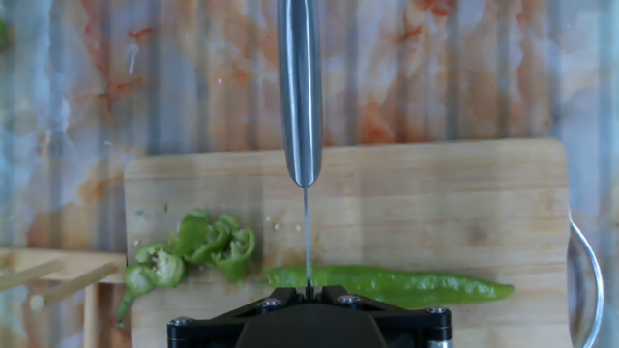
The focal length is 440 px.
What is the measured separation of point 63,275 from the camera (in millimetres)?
342

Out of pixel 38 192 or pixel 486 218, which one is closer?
pixel 486 218

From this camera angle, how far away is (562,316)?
0.330 meters

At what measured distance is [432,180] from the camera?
13.12 inches

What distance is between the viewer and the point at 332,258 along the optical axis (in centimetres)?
33.4

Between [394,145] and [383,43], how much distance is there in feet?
0.275

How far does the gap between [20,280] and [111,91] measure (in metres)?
0.157

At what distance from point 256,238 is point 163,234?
72 millimetres

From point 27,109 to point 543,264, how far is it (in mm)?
426

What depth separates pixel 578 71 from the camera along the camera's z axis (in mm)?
346

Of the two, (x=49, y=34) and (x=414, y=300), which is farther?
(x=49, y=34)

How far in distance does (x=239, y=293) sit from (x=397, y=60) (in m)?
0.221

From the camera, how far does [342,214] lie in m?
0.335

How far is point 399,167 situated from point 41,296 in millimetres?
250

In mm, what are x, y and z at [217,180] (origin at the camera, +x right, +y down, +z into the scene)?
(-75, 0, 338)

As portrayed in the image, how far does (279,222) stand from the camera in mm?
336

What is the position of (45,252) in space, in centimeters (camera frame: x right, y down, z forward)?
(-21.2, 5.8, 34.8)

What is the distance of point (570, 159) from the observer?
346mm

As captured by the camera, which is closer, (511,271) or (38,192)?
(511,271)

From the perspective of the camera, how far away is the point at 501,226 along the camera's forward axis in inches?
13.05

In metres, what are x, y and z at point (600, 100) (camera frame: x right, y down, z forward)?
(0.226, -0.063, 0.346)
